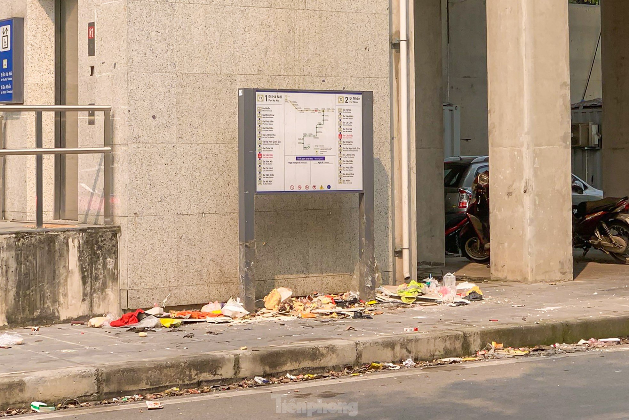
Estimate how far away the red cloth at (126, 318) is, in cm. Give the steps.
Opposite edges: (109, 325), (143, 312)
Real span ≈ 35.9 cm
Span in pixels = √((143 − 109)² + (325 − 312)²) = 36 px
Focal length ≈ 920 px
Depth = focal length × real span ÷ span in pixels = 920 × 35.9 ÷ 36 = 917.4 cm
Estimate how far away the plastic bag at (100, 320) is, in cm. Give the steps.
Opposite edges: (87, 325), (116, 317)
Real span ≈ 30.1 cm
Span in pixels = √((116 − 87)² + (325 − 317)²) = 30 px
Depth = focal length × real span ÷ span in pixels = 920 × 30.1 ÷ 30 = 923.1 cm
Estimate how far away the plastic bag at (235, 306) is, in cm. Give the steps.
Opposite edges: (223, 315), (242, 302)
Real span ≈ 23.1 cm
Span in pixels = √((242 − 223)² + (315 − 302)²) = 23 px
Depth = focal length × real span ÷ span in pixels = 920 × 23.1 ÷ 23 = 924.0 cm
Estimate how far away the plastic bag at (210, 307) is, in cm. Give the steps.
Opposite edges: (200, 310), (221, 305)
Real span ≈ 22.6 cm
Span in pixels = √((221 − 200)² + (310 − 305)²) = 22 px
Depth = focal length × real span ÷ span in pixels = 920 × 22.6 ÷ 22 = 945.1 cm
